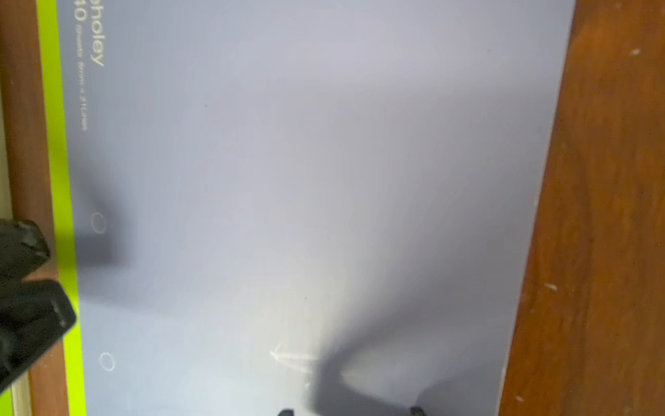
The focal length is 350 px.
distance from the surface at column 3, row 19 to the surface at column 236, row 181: 97 mm
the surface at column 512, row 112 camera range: 78 mm
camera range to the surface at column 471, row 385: 87 mm
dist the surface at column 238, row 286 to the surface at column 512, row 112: 87 mm
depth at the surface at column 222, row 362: 113 mm
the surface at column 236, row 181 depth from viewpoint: 104 mm
